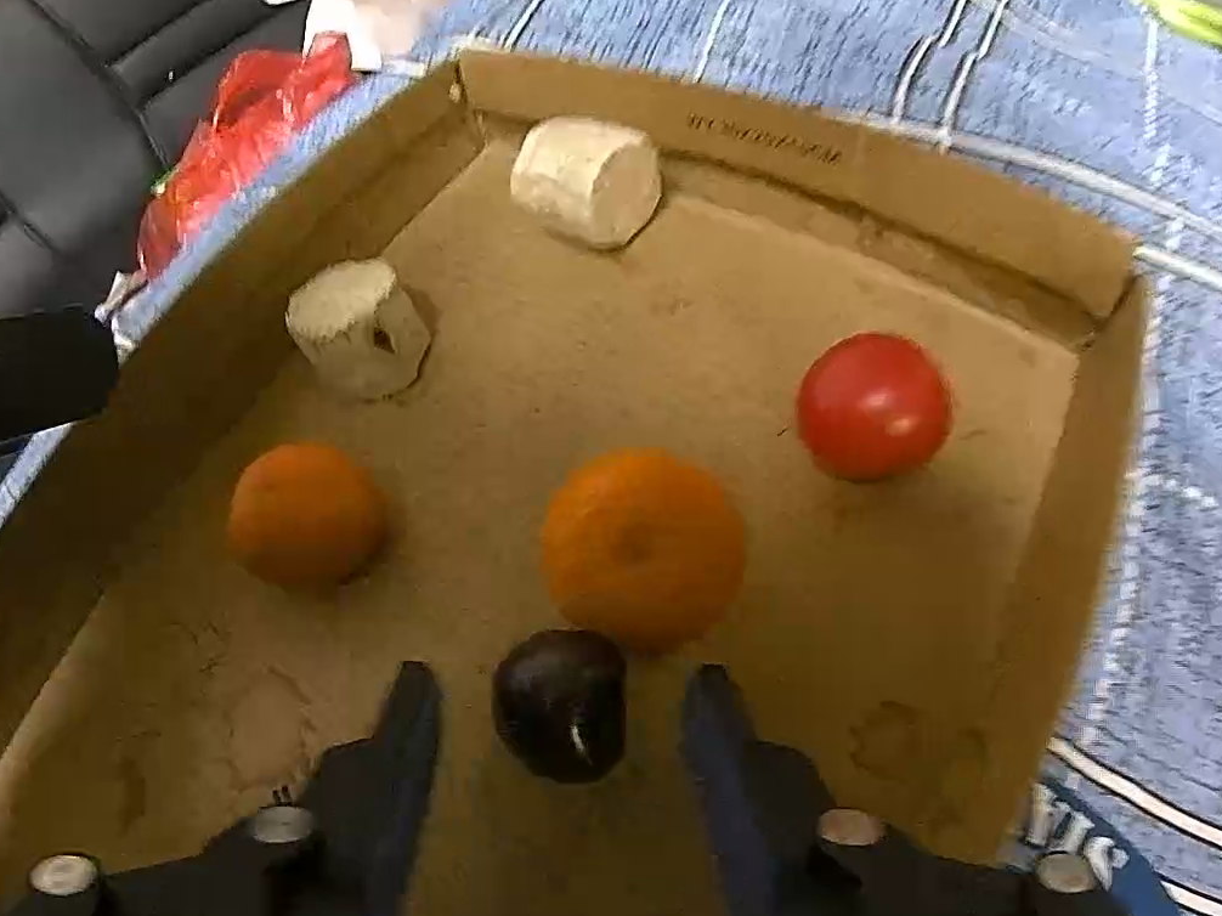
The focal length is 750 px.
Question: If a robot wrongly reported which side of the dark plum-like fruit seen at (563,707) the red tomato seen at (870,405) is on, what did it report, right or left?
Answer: left

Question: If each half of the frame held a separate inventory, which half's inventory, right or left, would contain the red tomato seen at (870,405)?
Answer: right

